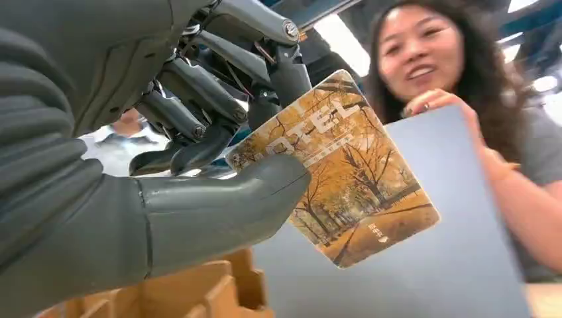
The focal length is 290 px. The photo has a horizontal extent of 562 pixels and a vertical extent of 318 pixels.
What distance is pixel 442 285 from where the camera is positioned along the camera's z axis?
275mm

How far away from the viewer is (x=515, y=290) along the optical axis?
246mm

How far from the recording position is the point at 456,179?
0.281 meters

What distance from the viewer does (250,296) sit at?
0.840 ft

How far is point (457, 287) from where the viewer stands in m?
0.269

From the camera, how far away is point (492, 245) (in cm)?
26.0

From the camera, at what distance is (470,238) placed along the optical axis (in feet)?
0.880

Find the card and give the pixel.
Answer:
(344, 172)

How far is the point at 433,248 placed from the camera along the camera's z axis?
284 millimetres
